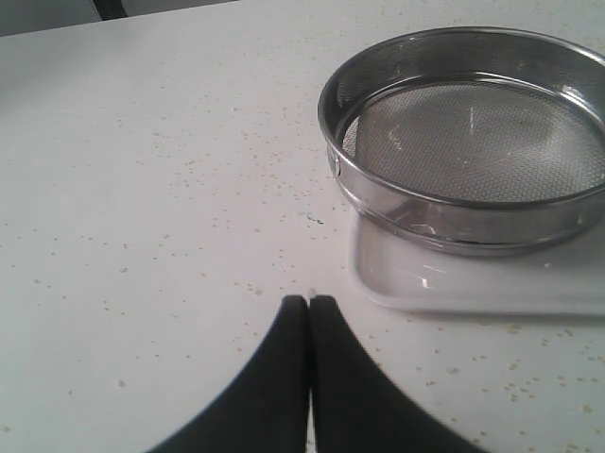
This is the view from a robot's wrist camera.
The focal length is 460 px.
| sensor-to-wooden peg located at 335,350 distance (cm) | can't see any wooden peg |
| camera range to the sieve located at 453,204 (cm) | 24.6 |
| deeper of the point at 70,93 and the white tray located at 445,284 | point at 70,93 |
